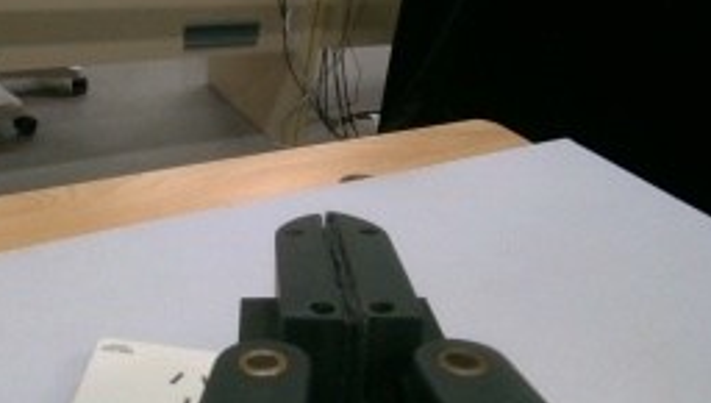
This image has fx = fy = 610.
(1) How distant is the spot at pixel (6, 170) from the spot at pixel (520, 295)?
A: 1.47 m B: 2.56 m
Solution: A
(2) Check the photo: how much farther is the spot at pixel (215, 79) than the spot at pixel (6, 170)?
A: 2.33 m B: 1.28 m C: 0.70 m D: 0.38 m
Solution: C
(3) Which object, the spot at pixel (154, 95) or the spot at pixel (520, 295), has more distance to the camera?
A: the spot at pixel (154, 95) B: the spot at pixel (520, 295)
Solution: A
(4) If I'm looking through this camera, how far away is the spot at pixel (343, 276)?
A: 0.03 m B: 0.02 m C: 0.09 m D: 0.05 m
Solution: C
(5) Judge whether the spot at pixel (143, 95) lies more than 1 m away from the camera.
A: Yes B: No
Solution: A
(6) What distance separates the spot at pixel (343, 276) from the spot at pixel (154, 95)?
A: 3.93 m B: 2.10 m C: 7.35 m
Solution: B
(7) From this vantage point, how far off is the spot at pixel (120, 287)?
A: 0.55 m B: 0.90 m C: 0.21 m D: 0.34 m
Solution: D
